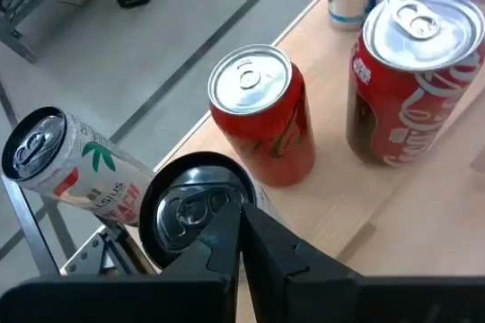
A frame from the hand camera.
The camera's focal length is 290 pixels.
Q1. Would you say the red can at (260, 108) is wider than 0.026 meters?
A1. Yes.

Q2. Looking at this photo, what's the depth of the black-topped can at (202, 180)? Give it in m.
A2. About 0.130 meters.

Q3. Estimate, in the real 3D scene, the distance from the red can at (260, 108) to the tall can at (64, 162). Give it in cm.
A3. About 12.2 centimeters.

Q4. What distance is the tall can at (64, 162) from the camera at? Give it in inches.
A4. About 6.9 inches.

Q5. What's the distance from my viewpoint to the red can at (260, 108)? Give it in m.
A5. About 0.169 meters.

